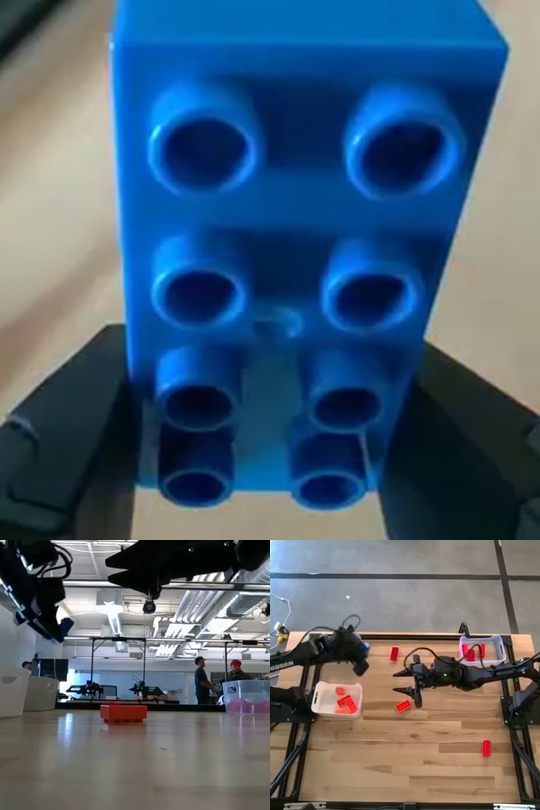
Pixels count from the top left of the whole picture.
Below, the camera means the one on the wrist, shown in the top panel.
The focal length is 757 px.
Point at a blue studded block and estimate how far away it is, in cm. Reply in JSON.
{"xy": [301, 185], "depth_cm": 7.0}
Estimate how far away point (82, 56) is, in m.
0.321
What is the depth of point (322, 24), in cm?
6.5
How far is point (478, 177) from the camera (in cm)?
29.3
